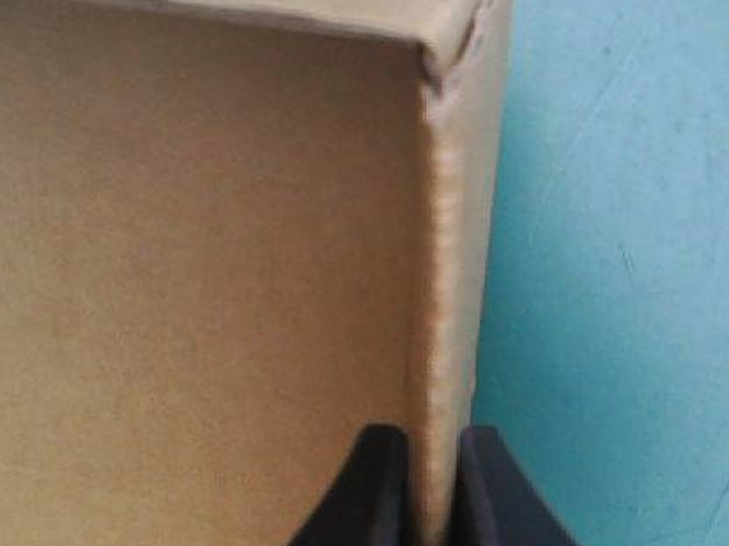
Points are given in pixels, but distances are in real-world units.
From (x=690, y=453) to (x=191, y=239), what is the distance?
5.57 inches

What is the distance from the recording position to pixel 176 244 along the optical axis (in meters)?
0.166

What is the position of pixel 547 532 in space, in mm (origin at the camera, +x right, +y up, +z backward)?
(19, -27, -90)

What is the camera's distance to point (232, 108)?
150 mm

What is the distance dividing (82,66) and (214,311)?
5.1 centimetres

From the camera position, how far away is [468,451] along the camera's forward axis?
109mm

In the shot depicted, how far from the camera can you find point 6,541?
0.217 meters

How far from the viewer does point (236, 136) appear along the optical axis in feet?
0.502

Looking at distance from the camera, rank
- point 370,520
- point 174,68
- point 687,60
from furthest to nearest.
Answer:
point 687,60 > point 174,68 > point 370,520

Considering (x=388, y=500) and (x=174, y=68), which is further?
(x=174, y=68)

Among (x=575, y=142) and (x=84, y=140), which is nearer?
(x=84, y=140)

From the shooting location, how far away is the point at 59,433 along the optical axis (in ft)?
0.641

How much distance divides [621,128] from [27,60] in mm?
145

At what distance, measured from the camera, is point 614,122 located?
0.226 meters

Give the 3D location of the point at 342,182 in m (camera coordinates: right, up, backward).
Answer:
(-0.004, 0.016, -0.154)

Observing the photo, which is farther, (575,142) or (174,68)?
(575,142)

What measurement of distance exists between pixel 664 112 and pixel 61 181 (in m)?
0.148

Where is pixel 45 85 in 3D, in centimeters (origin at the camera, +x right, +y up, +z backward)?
(-5.5, 3.2, -15.5)

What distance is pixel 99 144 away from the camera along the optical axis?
15.8 centimetres

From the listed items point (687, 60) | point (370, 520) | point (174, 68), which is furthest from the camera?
point (687, 60)

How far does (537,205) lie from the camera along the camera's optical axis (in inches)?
9.09

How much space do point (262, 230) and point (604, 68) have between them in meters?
0.114

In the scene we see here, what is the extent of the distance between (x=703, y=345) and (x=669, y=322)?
0.034 feet
